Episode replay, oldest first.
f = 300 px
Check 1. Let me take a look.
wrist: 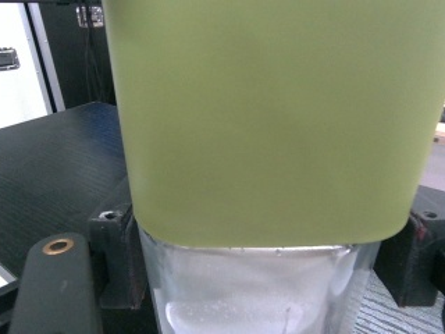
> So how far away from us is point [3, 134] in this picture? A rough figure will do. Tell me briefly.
It's about 30 cm away.
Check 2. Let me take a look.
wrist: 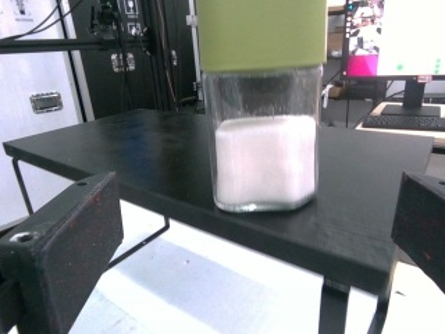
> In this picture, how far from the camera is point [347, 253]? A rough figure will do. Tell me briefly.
It's about 12 cm away.
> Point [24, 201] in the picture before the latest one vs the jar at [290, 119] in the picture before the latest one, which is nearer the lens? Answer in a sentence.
The jar at [290, 119] in the picture before the latest one is closer to the camera.
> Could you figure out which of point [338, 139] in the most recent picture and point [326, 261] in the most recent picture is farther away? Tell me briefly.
That's point [338, 139] in the most recent picture.
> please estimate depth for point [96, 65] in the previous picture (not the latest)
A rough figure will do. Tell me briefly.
Close to 184 cm.
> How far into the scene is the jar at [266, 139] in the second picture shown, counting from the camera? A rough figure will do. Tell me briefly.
I'd estimate 14 cm.
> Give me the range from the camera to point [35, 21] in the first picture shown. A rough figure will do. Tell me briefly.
I'd say 159 cm.
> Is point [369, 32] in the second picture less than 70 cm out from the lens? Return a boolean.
false
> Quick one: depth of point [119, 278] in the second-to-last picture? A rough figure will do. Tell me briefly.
I'd estimate 7 cm.
